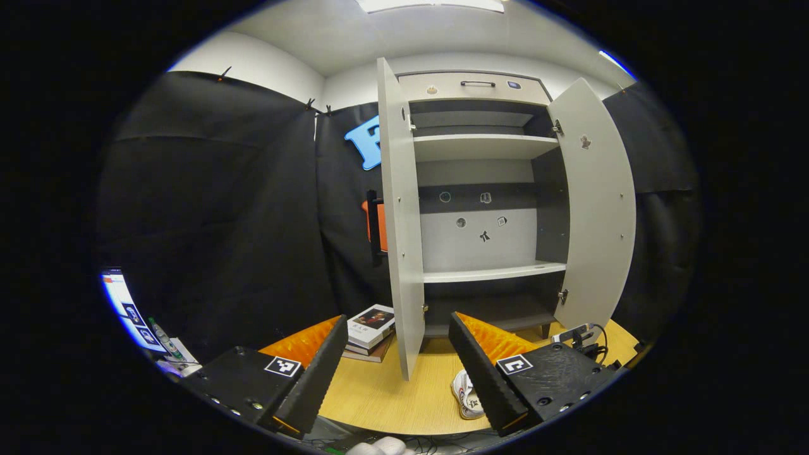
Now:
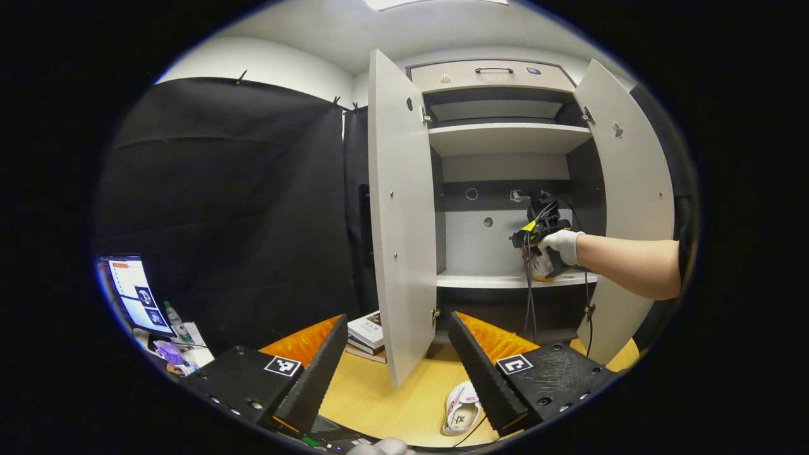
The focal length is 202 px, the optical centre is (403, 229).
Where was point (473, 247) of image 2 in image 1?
[448, 245]
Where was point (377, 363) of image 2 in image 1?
[372, 362]
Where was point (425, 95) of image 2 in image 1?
[410, 104]
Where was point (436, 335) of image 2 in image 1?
[426, 329]
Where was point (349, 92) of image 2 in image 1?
[320, 94]
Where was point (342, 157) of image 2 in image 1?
[314, 160]
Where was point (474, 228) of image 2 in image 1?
[448, 228]
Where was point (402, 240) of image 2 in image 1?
[405, 239]
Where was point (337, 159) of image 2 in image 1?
[309, 162]
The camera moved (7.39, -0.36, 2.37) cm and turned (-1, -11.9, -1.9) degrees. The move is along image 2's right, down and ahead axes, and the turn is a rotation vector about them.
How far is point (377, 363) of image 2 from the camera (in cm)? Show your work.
Match in image 1: (372, 362)
Lens distortion: too large to triangulate
Estimated depth ≈ 50.0 cm
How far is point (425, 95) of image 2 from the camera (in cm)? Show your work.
Match in image 1: (410, 104)
Lens distortion: too large to triangulate
Estimated depth ≈ 44.6 cm
